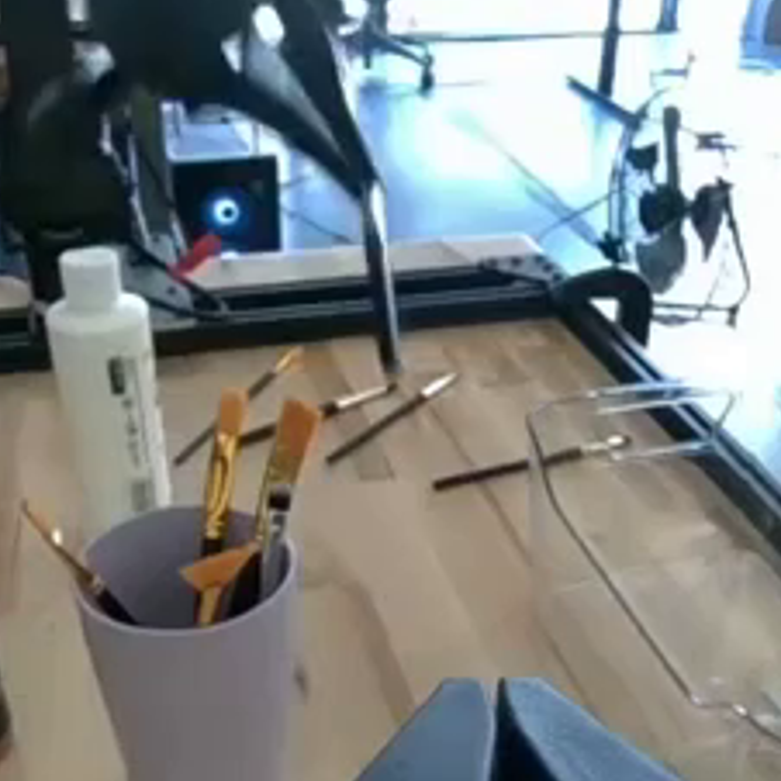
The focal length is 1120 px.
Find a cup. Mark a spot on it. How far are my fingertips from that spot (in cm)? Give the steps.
Where the fingertips would meet: at (514, 741), depth ≈ 10.9 cm
Cup: at (195, 679), depth ≈ 37.8 cm
Forward = object depth − fingertip depth = 37.8 − 10.9 = 26.9 cm
Right of the fingertips ≈ -8.1 cm
Down from the fingertips ≈ 2.5 cm
Straight-line distance = √(forward² + right² + down²) = √(26.9² + (-8.1)² + 2.5²) = 28.2 cm
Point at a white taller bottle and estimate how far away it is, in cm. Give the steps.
Pixel: (95, 323)
Opposite edges: (60, 398), (155, 379)
Size in the image = √((155 − 60)² + (398 − 379)²) = 97 px
Real size ≈ 4.7 cm
Depth = focal length × real size ÷ size in the image = 1120 × 4.7 ÷ 97 = 54.3 cm
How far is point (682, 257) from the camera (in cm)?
257.2
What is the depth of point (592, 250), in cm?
312.6
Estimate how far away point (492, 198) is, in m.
3.444
